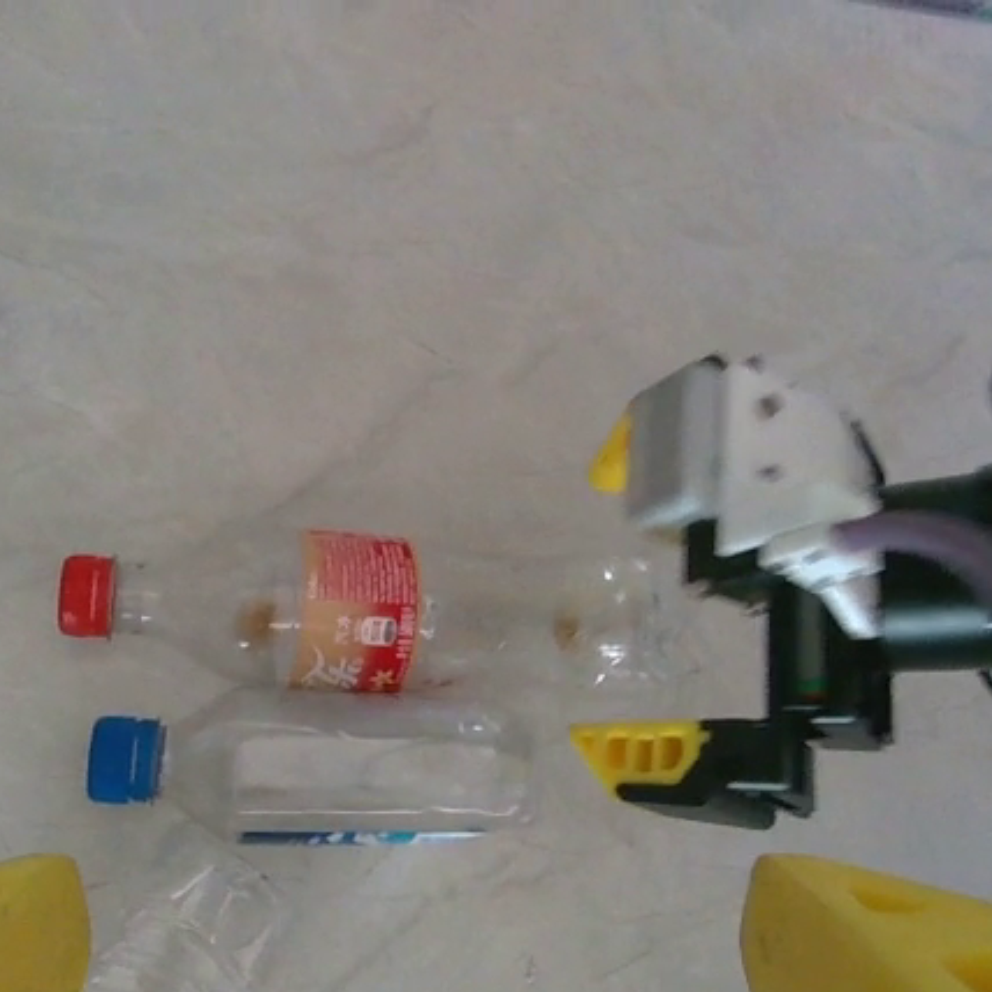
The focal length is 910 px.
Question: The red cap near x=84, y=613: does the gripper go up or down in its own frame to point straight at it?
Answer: In the end effector's frame, the vertical direction toward the red cap near x=84, y=613 is down.

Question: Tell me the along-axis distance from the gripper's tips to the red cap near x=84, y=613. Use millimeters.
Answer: Still 212 millimeters.

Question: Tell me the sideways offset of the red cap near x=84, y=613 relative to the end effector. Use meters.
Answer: Should be 0.114 meters to the left.

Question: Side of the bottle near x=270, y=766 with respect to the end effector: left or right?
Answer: Easy: left.

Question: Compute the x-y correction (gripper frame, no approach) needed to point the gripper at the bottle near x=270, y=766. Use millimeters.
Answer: Aligning the claw with the bottle near x=270, y=766 in the gripper's frame takes 48 millimeters to the left and 131 millimeters down.

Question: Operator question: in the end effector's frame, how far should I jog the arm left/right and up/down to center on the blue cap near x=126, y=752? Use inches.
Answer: Shift 3.9 inches to the left and 5.0 inches down.

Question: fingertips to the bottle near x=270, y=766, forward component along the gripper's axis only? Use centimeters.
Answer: About 18.5 centimeters.

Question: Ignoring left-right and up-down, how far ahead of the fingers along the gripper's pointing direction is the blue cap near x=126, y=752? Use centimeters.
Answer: 18.7 centimeters.

